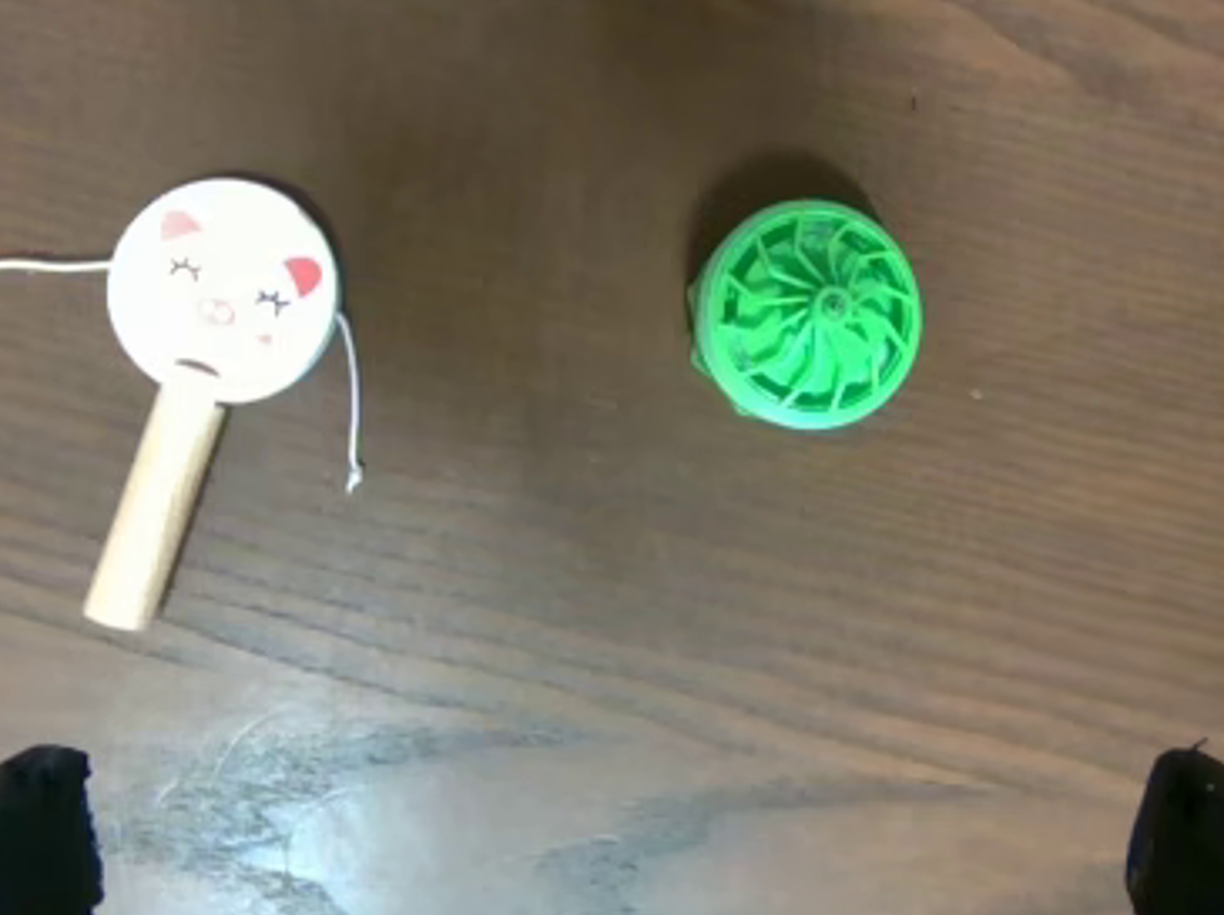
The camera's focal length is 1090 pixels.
Input: How far into the scene is the green ribbed disc, counting from the camera (centimetres)? Use a full sentence.
Output: The green ribbed disc sits 24 centimeters from the camera.
Input: Can I get the width of the green ribbed disc (centimetres)? Use a full sentence.
Output: The green ribbed disc is approximately 5 centimeters in width.
Input: In this picture, how far from the camera is the wooden rattle drum (centimetres)? Use a full sentence.
Output: The range from the camera to the wooden rattle drum is 24 centimeters.
